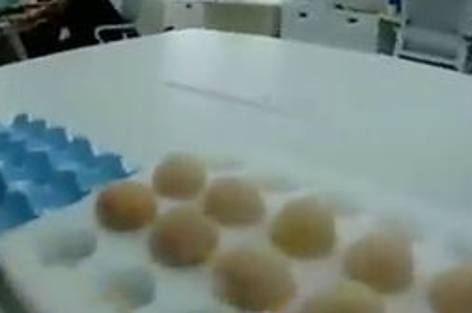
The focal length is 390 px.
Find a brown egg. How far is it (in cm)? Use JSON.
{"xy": [124, 207], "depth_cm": 24.4}
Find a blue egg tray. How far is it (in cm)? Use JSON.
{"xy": [41, 166], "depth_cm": 33.1}
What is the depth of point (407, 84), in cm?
70.8
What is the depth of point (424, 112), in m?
0.556
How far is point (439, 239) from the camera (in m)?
0.218
